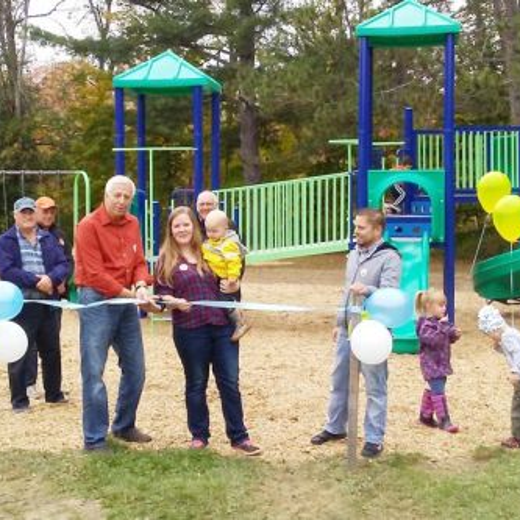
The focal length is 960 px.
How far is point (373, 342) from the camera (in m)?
5.109
